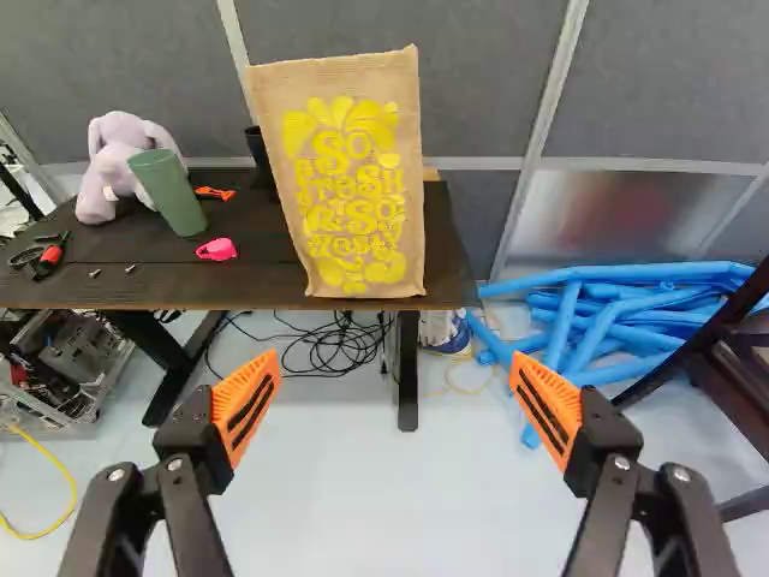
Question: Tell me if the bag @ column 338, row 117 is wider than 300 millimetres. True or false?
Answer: false

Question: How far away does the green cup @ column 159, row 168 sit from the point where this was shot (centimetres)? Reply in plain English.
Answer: The camera is separated from the green cup @ column 159, row 168 by 54.4 centimetres.

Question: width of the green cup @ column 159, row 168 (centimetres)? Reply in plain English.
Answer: From the image, the width of the green cup @ column 159, row 168 is estimated at 7.8 centimetres.

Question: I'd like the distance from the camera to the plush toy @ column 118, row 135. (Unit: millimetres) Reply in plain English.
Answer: The range from the camera to the plush toy @ column 118, row 135 is 696 millimetres.

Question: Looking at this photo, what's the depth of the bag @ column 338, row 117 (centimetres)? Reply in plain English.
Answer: The distance between the lens and the bag @ column 338, row 117 is 35.4 centimetres.

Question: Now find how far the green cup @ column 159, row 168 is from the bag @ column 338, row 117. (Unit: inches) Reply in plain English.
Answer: The distance of the bag @ column 338, row 117 from the green cup @ column 159, row 168 is about 16.8 inches.

